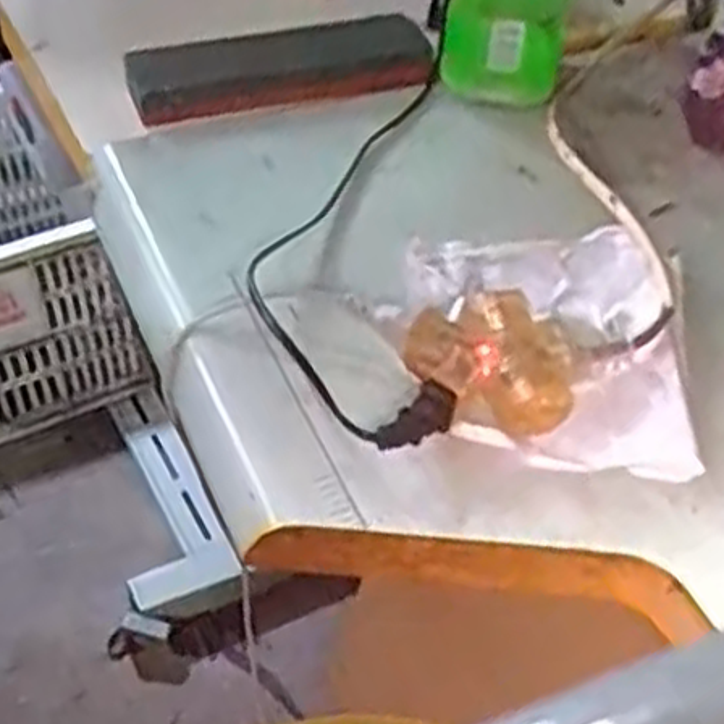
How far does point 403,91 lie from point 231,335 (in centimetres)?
26.2

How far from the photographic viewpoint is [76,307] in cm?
142.8

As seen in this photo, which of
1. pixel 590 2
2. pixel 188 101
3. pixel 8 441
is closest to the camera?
pixel 188 101

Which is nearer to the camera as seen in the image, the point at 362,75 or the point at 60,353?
the point at 362,75

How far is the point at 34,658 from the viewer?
4.090ft

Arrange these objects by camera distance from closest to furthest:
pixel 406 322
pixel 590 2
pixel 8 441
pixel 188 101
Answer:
pixel 406 322
pixel 188 101
pixel 590 2
pixel 8 441

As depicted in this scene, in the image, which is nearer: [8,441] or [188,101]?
[188,101]

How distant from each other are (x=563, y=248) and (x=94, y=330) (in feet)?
3.270

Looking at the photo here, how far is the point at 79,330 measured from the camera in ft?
4.743

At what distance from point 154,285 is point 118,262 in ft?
0.095

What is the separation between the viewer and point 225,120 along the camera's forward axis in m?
0.671

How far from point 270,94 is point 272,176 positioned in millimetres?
85

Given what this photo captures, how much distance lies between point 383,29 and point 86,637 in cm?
84.0

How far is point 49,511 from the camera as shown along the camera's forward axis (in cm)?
137.9

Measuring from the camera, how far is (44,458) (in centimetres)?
154.8

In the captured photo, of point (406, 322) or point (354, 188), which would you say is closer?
point (406, 322)

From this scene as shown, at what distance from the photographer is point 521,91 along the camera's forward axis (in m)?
0.683

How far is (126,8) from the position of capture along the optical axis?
0.947 m

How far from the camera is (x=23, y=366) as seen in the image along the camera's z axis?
143.7cm

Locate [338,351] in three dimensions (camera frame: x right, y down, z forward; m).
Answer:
(-0.012, -0.005, 0.543)

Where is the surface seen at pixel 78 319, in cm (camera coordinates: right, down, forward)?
(-38.4, -5.8, 143.3)

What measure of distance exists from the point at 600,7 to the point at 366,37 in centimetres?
22.0

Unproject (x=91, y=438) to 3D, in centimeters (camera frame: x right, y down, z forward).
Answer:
(-40.3, 11.4, 157.2)
